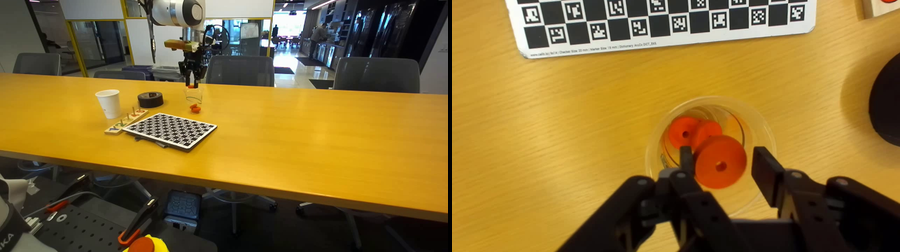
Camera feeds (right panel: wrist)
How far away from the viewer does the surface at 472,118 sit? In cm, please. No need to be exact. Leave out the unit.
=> 27
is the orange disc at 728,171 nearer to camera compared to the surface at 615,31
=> Yes.
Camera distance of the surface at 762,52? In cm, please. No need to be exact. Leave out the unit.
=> 27
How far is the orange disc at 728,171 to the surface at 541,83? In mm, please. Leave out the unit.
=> 214
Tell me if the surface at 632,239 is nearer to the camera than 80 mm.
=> No.
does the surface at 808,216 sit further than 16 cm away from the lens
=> No.
